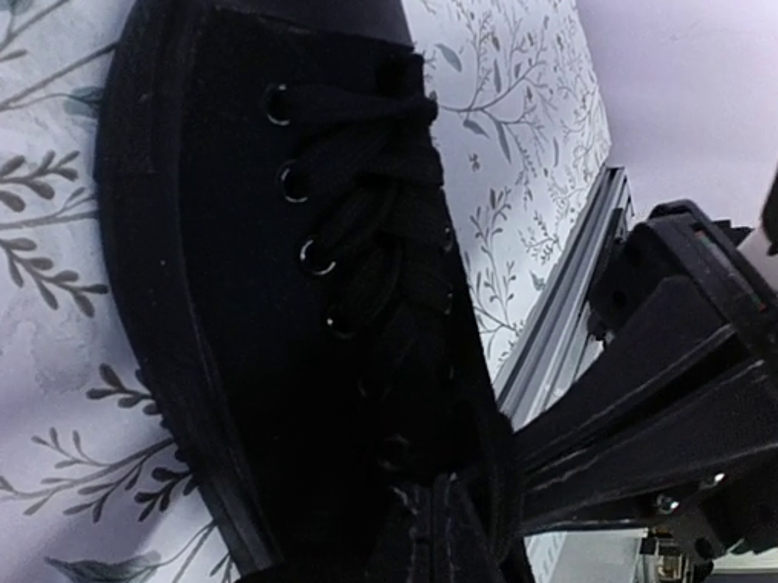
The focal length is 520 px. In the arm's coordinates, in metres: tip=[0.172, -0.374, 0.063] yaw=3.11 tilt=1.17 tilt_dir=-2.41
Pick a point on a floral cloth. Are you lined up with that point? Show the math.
Floral cloth: pixel (75, 511)
Spot straight below the gripper: (344, 486)
Offset right in the image ~ -0.047 m
Offset up in the image ~ -0.008 m
Image right, in the arm's axes = (cos(yaw), sin(yaw)) = (cos(3.11), sin(3.11)) = (-1.000, 0.032)
Image up, in the arm's axes = (-sin(yaw), cos(yaw)) = (-0.032, -1.000)
Move = offset right * image right + offset up * image up = -0.047 * (-1.000, 0.032) + (-0.008) * (-0.032, -1.000) = (0.047, 0.006) m
Goal = tip + move = (0.172, -0.374) + (0.047, 0.006) = (0.219, -0.368) m
Length of the move = sqrt(0.047**2 + 0.006**2) = 0.047 m
Lined up (within 0.02 m)? 0.047 >= 0.02, so no
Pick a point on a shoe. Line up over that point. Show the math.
Shoe: pixel (284, 260)
Spot straight below the gripper: (344, 486)
Offset right in the image ~ -0.018 m
Offset up in the image ~ 0.047 m
Image right, in the arm's axes = (cos(yaw), sin(yaw)) = (cos(3.11), sin(3.11)) = (-1.000, 0.032)
Image up, in the arm's axes = (-sin(yaw), cos(yaw)) = (-0.032, -1.000)
Move = offset right * image right + offset up * image up = -0.018 * (-1.000, 0.032) + 0.047 * (-0.032, -1.000) = (0.016, -0.048) m
Goal = tip + move = (0.172, -0.374) + (0.016, -0.048) = (0.188, -0.422) m
Length of the move = sqrt(0.016**2 + (-0.048)**2) = 0.051 m
Already lined up (within 0.02 m)? 0.051 >= 0.02, so no
